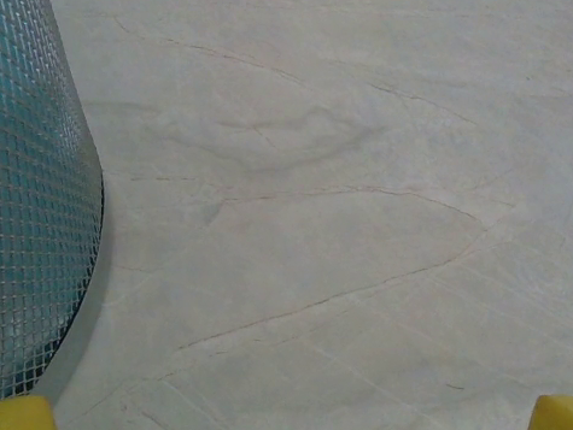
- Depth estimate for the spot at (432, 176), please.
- 19.3 cm
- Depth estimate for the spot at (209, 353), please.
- 14.3 cm
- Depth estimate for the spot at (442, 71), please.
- 23.6 cm
